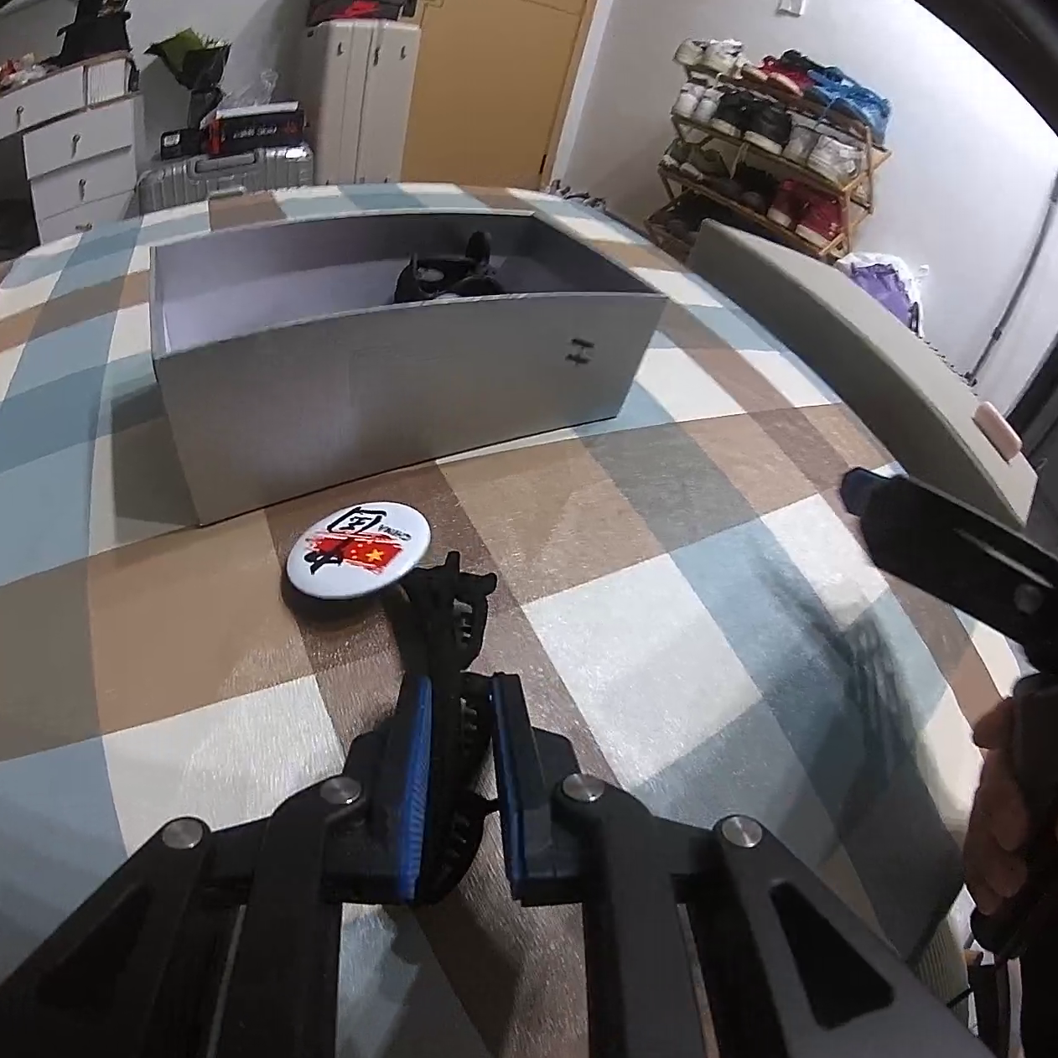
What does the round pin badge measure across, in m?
~0.042 m
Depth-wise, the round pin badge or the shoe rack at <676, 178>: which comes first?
the round pin badge
